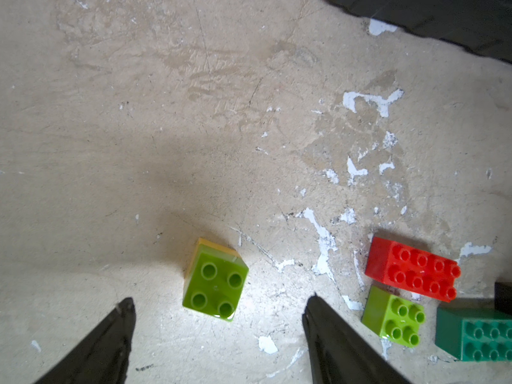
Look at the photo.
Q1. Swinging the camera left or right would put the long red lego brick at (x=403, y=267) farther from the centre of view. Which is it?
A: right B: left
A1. B

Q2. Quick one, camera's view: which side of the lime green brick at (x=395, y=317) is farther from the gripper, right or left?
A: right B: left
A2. A

